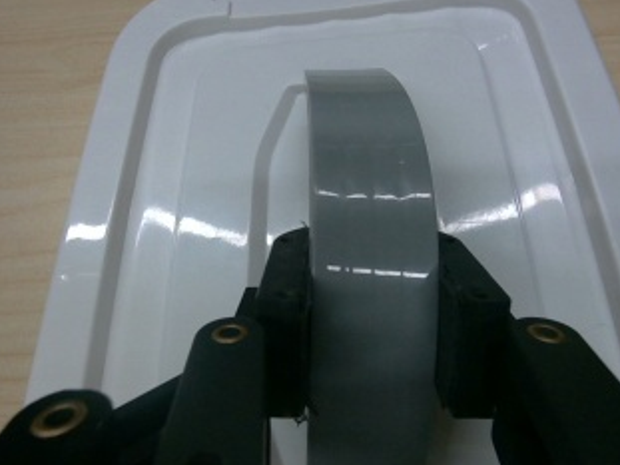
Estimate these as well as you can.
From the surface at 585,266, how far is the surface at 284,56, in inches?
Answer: 4.9 inches.
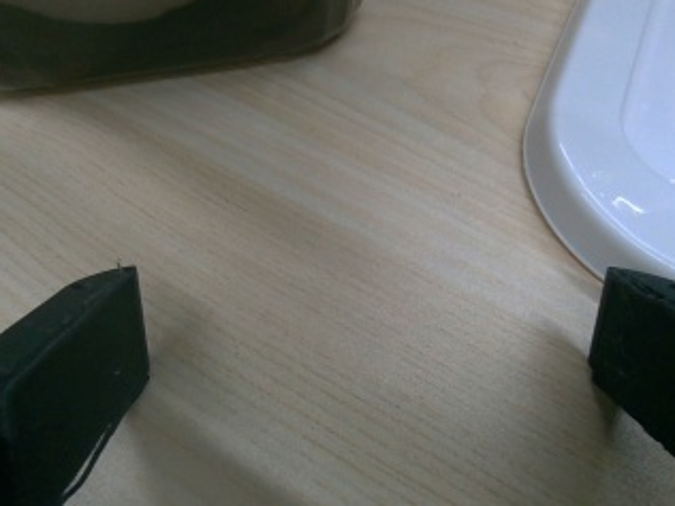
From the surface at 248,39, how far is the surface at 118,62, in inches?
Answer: 1.4 inches.
